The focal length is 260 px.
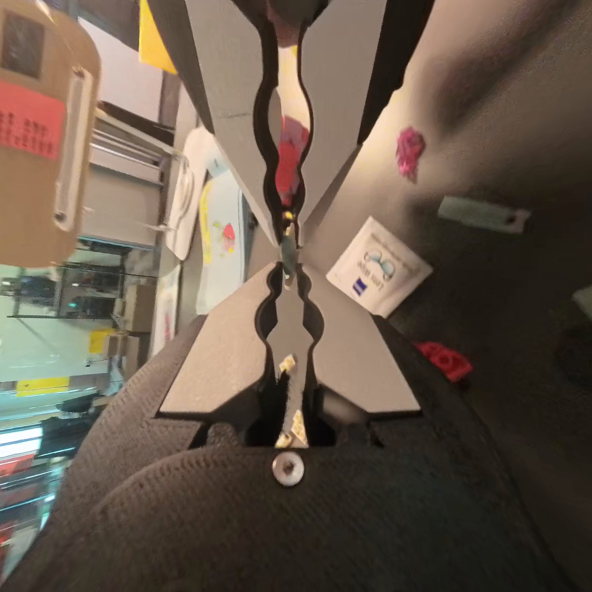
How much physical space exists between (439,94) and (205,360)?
175mm

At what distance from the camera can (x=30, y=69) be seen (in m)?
0.326

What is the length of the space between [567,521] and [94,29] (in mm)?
5662

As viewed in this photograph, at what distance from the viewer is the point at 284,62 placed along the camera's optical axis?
0.257 metres

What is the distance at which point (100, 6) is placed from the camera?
5.691ft

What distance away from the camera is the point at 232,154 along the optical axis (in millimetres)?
114

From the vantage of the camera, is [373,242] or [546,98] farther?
[373,242]

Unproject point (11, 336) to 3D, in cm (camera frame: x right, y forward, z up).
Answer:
(-548.5, 490.6, -78.7)

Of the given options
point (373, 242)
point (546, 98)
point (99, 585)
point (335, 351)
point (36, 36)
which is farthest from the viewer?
point (36, 36)

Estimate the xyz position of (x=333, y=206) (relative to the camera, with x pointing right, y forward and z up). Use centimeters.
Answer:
(2.7, 18.9, 6.5)

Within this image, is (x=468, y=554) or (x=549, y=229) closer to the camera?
(x=468, y=554)

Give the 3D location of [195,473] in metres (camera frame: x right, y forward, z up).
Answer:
(-0.019, 0.049, -0.034)

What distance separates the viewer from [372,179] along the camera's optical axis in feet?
0.545

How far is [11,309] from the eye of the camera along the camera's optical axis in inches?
191.14

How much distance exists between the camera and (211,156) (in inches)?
13.46

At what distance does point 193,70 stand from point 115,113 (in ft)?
10.048

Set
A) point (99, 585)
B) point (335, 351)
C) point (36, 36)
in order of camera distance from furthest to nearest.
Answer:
point (36, 36) > point (335, 351) > point (99, 585)

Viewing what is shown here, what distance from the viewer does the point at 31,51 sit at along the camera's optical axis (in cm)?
32.4

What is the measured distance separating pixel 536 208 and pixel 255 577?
0.471ft

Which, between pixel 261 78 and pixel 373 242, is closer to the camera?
pixel 261 78

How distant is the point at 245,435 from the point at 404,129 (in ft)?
0.728

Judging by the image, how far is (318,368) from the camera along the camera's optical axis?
7.6 cm

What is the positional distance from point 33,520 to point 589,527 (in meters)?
4.482
